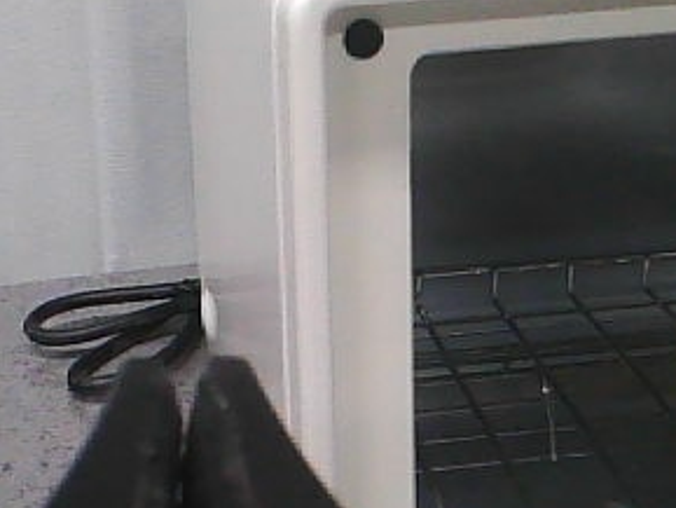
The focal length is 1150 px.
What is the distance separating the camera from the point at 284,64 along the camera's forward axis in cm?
21.9

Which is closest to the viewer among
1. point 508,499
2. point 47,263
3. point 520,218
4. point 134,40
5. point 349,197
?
point 349,197

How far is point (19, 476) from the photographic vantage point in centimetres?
42.3

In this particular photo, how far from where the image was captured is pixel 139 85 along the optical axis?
549 mm

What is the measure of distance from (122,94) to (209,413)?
1.538ft

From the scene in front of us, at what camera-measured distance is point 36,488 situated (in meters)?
0.417

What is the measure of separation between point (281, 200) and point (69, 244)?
0.380 meters

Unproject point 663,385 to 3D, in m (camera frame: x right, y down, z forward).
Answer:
(0.118, 0.046, 0.456)

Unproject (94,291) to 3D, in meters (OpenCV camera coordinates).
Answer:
(-0.112, 0.018, 0.529)

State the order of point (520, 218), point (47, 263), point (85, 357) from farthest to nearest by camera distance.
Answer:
point (47, 263) → point (85, 357) → point (520, 218)

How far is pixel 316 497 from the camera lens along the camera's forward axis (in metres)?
0.088

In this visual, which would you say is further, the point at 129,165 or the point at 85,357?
the point at 129,165

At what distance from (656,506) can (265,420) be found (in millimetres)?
313

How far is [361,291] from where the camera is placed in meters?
0.236

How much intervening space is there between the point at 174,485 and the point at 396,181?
148 millimetres

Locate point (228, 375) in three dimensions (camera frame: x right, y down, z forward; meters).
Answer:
(-0.010, 0.011, 0.108)

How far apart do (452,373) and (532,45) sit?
239 mm

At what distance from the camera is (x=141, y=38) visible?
21.28 inches

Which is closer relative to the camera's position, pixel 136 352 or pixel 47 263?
pixel 136 352

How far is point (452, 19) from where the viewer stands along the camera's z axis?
225 millimetres

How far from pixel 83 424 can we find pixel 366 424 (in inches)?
9.28

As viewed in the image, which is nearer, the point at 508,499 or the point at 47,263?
the point at 508,499

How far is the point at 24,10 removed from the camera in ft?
1.774
